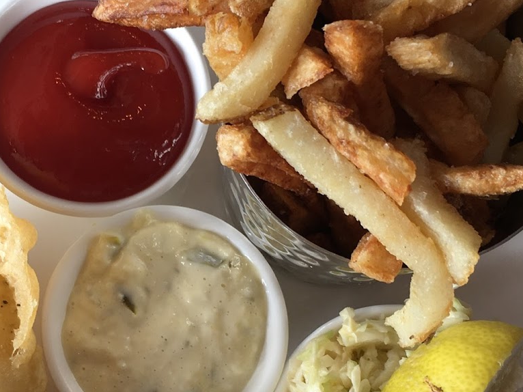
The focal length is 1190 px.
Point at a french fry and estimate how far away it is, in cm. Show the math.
Position in the image: (369, 215)
Edges: (276, 107), (444, 315)
Span in pixels = √((444 - 276)² + (315 - 107)²) = 267 px
Real span ≈ 5.7 cm
Distance from the camera = focal length × real span / span in pixels = 1190 × 5.7 / 267 = 25.4 cm
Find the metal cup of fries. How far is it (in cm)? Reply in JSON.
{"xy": [507, 212], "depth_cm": 28.6}
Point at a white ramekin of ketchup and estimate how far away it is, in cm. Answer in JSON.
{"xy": [82, 102], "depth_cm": 30.4}
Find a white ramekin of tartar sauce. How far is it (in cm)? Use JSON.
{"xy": [164, 328], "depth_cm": 29.9}
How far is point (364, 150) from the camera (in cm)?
24.8
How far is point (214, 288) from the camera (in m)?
0.303
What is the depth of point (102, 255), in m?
0.303
